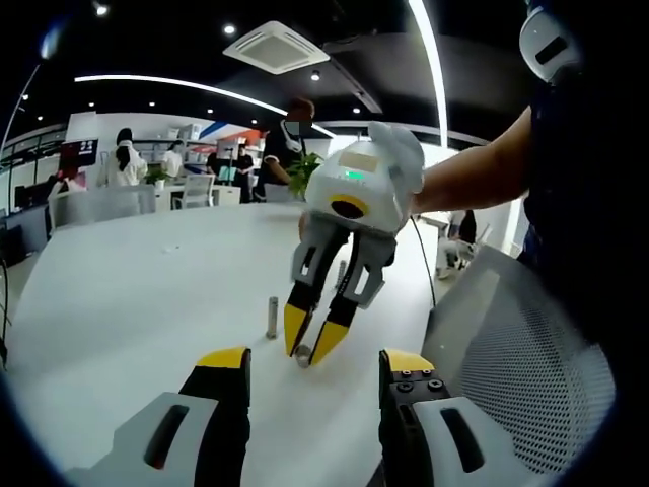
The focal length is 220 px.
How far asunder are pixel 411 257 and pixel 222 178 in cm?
380.1

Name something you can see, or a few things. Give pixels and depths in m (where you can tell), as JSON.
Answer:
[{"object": "grey mesh chair", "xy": [527, 355]}, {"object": "upright metal pin", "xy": [272, 318], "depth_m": 0.244}]

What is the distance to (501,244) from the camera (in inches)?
141.57

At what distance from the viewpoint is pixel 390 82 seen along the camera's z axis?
9.375 feet

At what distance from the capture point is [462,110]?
2848mm

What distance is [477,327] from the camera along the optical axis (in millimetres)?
231

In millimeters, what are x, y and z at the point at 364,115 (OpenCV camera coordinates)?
(1065, -3393, 4510)

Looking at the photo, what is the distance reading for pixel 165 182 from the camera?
8.981 feet

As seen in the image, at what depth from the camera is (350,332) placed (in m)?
0.29

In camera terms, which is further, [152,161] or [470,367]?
[152,161]

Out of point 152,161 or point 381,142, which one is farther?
point 152,161

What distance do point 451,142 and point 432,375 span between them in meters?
5.96

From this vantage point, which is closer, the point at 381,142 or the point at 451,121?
the point at 381,142

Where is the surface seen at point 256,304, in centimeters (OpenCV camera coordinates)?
(-10.5, 8.5, 32.4)

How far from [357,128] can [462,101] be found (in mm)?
3206

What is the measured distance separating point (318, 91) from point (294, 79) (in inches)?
26.99

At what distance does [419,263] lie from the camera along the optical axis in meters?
0.66

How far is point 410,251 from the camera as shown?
31.68 inches
